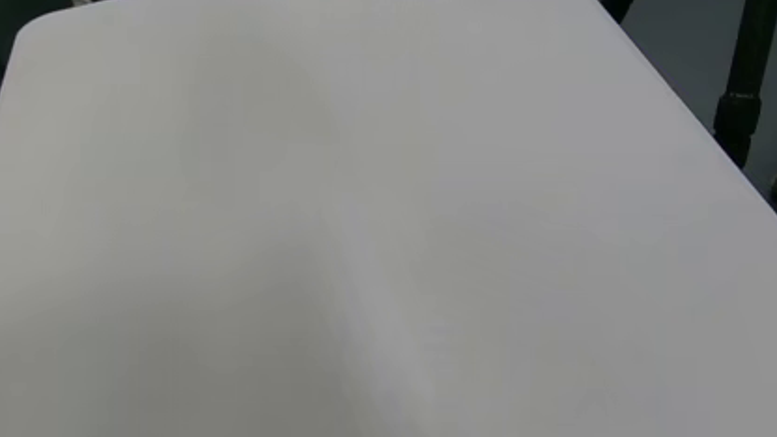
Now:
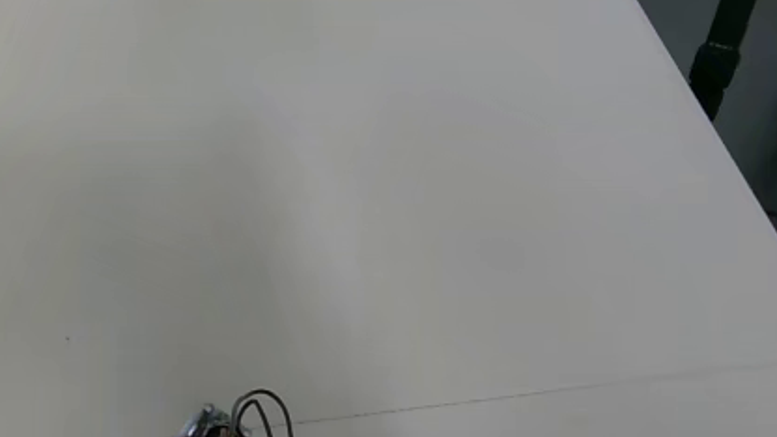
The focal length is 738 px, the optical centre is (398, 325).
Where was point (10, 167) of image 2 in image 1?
[83, 318]
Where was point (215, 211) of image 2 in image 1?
[284, 339]
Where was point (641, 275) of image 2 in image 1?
[712, 353]
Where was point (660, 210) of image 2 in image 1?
[719, 282]
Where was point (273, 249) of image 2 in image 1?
[346, 371]
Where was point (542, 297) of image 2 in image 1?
[618, 389]
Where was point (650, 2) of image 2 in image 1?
[653, 44]
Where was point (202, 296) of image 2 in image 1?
[284, 427]
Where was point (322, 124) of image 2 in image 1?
[373, 237]
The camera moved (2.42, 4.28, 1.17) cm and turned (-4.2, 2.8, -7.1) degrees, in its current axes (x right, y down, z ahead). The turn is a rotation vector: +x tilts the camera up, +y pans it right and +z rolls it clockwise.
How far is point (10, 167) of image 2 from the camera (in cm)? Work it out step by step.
In image 1: (83, 318)
Lens distortion: small
Corrected for the turn = (83, 318) rotated by (4.2, -2.8, 7.1) degrees = (44, 221)
Disparity in y = 221 - 167 = 54 px
Pixels from centre = 221 - 325 = -104 px
Depth = (focal length · move down - pixels from centre · move ahead) / disparity = (738 · 4.28 - (-104) · 1.17) / 54 = (3158.64 - (-121.68)) / 54 = 3280.32 / 54 = 60.7 cm
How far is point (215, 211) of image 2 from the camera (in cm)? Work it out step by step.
In image 1: (284, 339)
Lens distortion: small
Corrected for the turn = (284, 339) rotated by (4.2, -2.8, 7.1) degrees = (249, 268)
Disparity in y = 268 - 211 = 57 px
Pixels from centre = 268 - 325 = -57 px
Depth = (focal length · move down - pixels from centre · move ahead) / disparity = (738 · 4.28 - (-57) · 1.17) / 57 = (3158.64 - (-66.69)) / 57 = 3225.33 / 57 = 56.6 cm
